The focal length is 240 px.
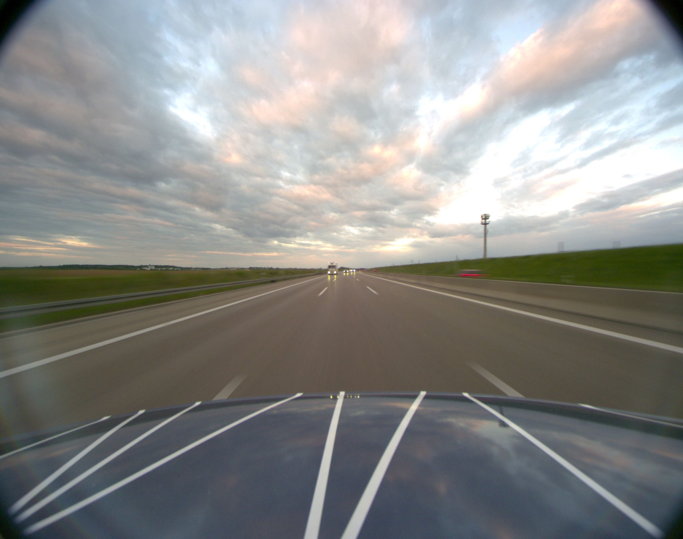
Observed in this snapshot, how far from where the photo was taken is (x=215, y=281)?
2174 centimetres

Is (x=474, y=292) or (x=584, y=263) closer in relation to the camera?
(x=474, y=292)

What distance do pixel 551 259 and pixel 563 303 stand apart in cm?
3884

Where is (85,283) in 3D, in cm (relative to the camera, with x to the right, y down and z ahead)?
(-1261, 56, 1175)

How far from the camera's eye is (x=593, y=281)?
25.2 metres

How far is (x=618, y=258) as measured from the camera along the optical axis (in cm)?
2761

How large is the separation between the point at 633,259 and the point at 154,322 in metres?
41.7

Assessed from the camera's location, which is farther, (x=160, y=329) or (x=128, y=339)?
(x=160, y=329)

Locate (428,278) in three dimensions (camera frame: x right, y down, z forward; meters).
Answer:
(7.09, 0.54, 19.95)

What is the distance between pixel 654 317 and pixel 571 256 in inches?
1511

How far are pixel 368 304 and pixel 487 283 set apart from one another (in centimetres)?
592

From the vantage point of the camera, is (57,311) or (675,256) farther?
(675,256)

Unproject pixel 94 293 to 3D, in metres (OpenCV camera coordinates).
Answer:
(-11.89, 1.03, 11.48)

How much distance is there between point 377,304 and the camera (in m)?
10.8

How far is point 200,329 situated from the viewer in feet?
23.5

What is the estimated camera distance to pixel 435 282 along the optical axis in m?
18.3

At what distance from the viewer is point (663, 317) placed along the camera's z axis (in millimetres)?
5157

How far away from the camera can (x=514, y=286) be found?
381 inches

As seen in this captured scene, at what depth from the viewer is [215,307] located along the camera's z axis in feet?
38.3

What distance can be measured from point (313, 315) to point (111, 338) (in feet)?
18.3

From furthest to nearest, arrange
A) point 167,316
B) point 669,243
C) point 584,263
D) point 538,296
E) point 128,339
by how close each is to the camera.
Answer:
1. point 584,263
2. point 669,243
3. point 167,316
4. point 538,296
5. point 128,339

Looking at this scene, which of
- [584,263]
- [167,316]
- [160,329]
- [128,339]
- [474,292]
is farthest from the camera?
[584,263]

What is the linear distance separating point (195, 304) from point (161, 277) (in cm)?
621
